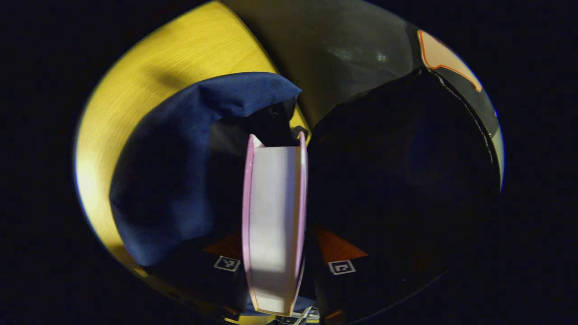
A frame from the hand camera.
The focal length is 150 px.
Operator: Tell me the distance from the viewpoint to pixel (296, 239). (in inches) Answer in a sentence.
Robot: The camera is separated from pixel (296, 239) by 2.6 inches.
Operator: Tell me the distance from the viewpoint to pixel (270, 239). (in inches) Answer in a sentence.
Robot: The camera is separated from pixel (270, 239) by 2.6 inches.
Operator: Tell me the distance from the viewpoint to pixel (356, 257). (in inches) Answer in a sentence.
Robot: The camera is separated from pixel (356, 257) by 2.6 inches.
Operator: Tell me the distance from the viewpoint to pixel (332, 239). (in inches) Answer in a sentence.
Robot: The camera is separated from pixel (332, 239) by 3.7 inches.
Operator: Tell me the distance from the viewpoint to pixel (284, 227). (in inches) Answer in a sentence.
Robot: The camera is separated from pixel (284, 227) by 2.7 inches.
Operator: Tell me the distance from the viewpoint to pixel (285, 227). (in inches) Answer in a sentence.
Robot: The camera is separated from pixel (285, 227) by 2.7 inches.
